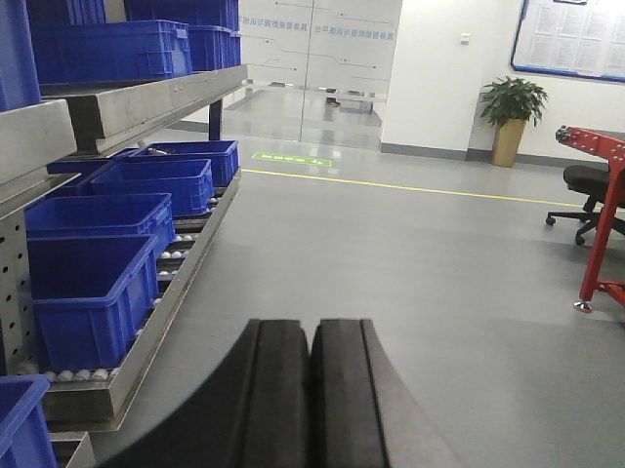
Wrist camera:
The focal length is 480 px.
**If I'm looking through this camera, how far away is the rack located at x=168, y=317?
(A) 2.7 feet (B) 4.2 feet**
B

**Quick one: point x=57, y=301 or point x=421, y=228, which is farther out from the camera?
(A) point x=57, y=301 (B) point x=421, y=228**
B

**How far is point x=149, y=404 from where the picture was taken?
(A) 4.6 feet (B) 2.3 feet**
A

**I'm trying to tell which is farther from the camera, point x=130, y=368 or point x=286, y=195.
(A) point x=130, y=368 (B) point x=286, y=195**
B

